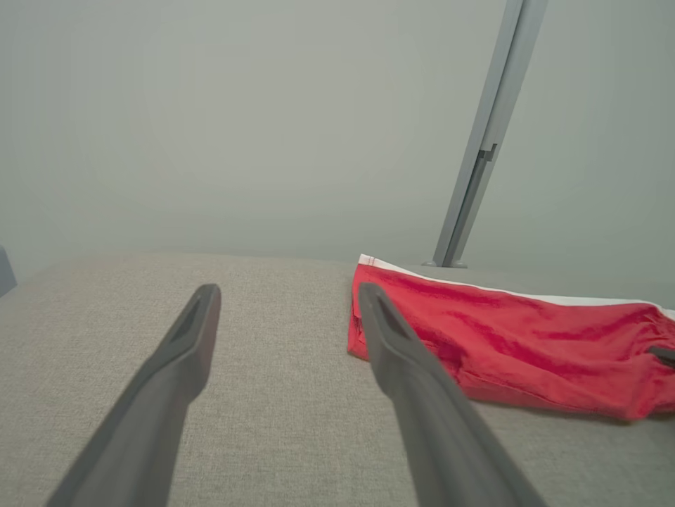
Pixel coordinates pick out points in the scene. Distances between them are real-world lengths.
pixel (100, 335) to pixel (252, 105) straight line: 47.3 cm
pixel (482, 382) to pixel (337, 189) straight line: 50.5 cm
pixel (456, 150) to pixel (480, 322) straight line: 47.3 cm
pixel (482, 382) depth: 25.2 cm
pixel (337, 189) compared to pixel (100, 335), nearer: pixel (100, 335)
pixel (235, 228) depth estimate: 69.2 cm
